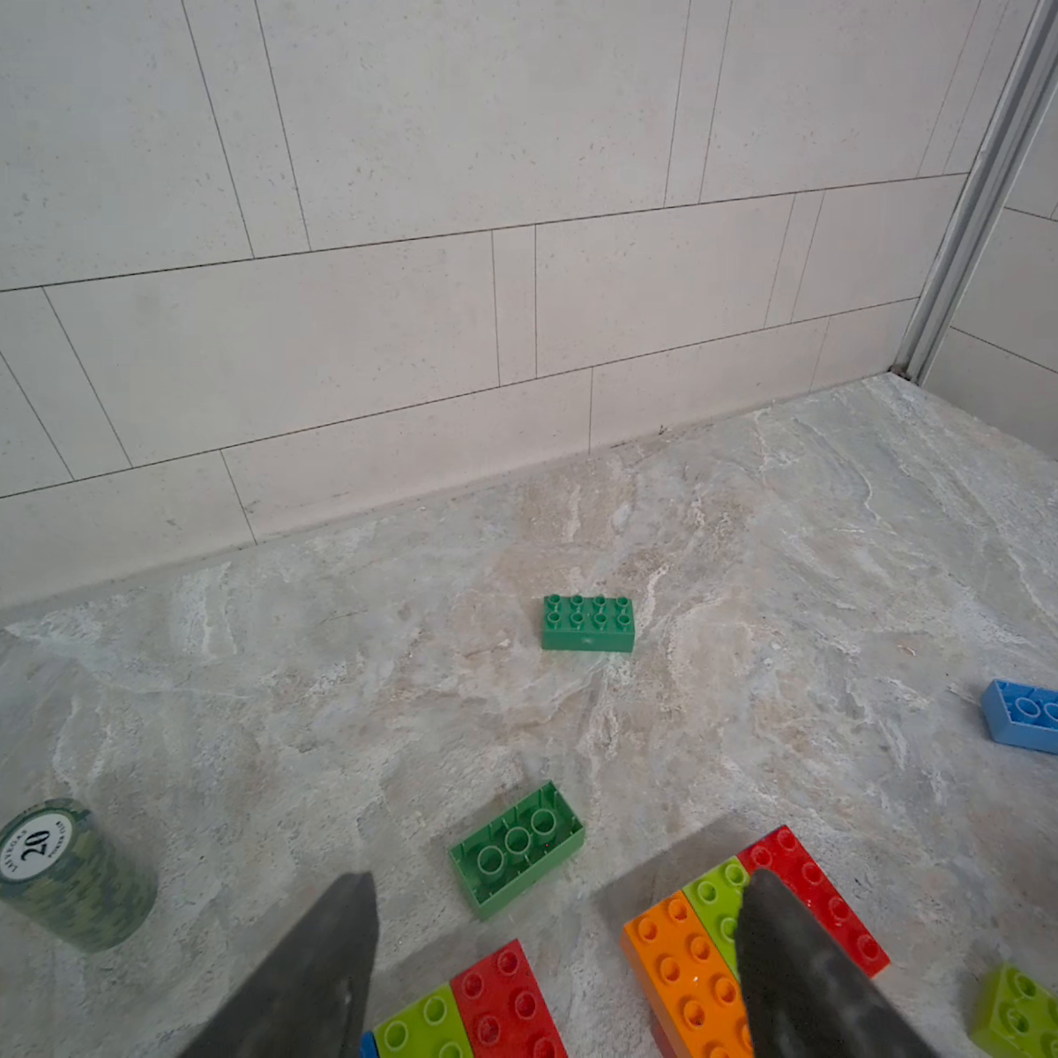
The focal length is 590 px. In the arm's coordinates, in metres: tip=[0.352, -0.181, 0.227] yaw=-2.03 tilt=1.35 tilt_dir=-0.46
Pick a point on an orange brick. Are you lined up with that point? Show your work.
Orange brick: pixel (678, 964)
Going straight down, the gripper lands: below the image
Error right in the image ≈ 0.051 m
Error up in the image ≈ 0.045 m
Image right, in the arm's axes = (cos(yaw), sin(yaw)) = (cos(-2.03), sin(-2.03)) = (-0.443, -0.896)
Image up, in the arm's axes = (-sin(yaw), cos(yaw)) = (0.896, -0.443)
Move = error right × image right + error up × image up = 0.051 × (-0.443, -0.896) + 0.045 × (0.896, -0.443) = (0.018, -0.066) m
Target = tip + move = (0.352, -0.181) + (0.018, -0.066) = (0.370, -0.247) m
Distance to move = √(0.018² + (-0.066)²) = 0.068 m
Lined up (within 0.02 m)? 0.068 ≥ 0.02, so no
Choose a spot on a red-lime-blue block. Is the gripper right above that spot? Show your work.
Red-lime-blue block: pixel (502, 1004)
Going straight down, the gripper lands: below the image
Error right in the image ≈ -0.020 m
Error up in the image ≈ 0.032 m
Image right, in the arm's axes = (cos(yaw), sin(yaw)) = (cos(-2.03), sin(-2.03)) = (-0.443, -0.896)
Image up, in the arm's axes = (-sin(yaw), cos(yaw)) = (0.896, -0.443)
Move = error right × image right + error up × image up = -0.020 × (-0.443, -0.896) + 0.032 × (0.896, -0.443) = (0.038, 0.004) m
Target = tip + move = (0.352, -0.181) + (0.038, 0.004) = (0.390, -0.177) m
Distance to move = √(0.038² + 0.004²) = 0.038 m
Lined up (within 0.02 m)? 0.038 ≥ 0.02, so no
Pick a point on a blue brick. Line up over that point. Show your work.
Blue brick: pixel (1036, 718)
Going straight down, the gripper lands: below the image
Error right in the image ≈ 0.290 m
Error up in the image ≈ 0.174 m
Image right, in the arm's axes = (cos(yaw), sin(yaw)) = (cos(-2.03), sin(-2.03)) = (-0.443, -0.896)
Image up, in the arm's axes = (-sin(yaw), cos(yaw)) = (0.896, -0.443)
Move = error right × image right + error up × image up = 0.290 × (-0.443, -0.896) + 0.174 × (0.896, -0.443) = (0.027, -0.337) m
Target = tip + move = (0.352, -0.181) + (0.027, -0.337) = (0.379, -0.518) m
Distance to move = √(0.027² + (-0.337)²) = 0.338 m
Lined up to begin with (within 0.02 m)? 0.338 ≥ 0.02, so no
